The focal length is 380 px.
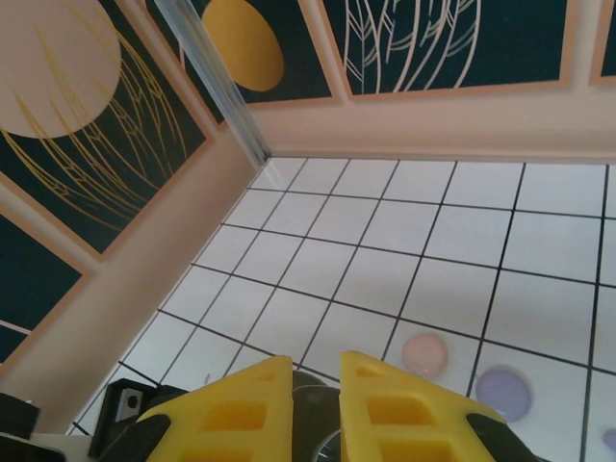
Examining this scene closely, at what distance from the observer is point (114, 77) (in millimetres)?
618

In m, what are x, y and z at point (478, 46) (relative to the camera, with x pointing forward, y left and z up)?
(0.509, -0.231, 0.254)

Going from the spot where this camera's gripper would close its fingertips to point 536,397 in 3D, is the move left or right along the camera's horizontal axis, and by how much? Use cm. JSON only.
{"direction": "right", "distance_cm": 22.4}

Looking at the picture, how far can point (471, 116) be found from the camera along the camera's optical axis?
0.594 m

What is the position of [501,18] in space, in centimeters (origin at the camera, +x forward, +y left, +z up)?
(47.2, -24.4, 27.1)

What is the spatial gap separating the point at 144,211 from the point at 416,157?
49.8cm

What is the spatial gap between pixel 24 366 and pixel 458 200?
695 millimetres

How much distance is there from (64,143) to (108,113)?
8.9cm

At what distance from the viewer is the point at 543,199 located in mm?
518

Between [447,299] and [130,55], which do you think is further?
[130,55]

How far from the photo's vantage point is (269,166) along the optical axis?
0.827m

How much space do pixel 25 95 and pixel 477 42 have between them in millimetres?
626

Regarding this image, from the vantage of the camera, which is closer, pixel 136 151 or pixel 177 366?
pixel 177 366

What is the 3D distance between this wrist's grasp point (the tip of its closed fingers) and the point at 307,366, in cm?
41.6

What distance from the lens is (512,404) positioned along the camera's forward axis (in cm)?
35.9

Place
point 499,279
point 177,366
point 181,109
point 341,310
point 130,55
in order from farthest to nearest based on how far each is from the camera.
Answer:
point 181,109
point 130,55
point 177,366
point 341,310
point 499,279

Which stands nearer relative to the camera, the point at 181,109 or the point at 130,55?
the point at 130,55

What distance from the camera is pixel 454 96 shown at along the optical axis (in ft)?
1.901

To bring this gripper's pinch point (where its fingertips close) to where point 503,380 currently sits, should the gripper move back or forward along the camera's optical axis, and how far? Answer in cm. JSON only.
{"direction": "forward", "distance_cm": 28.1}

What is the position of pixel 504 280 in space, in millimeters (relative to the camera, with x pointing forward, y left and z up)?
(463, -241, -56)

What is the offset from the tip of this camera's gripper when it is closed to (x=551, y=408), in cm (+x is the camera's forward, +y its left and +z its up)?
(26.9, -23.3, -13.3)

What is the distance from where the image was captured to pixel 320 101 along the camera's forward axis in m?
0.712

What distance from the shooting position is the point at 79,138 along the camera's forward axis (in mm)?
587

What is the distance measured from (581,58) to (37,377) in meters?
0.876

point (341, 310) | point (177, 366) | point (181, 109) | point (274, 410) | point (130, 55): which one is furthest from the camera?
point (181, 109)

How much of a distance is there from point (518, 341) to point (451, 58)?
39.0cm

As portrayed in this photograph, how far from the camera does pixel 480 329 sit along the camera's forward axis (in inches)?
17.16
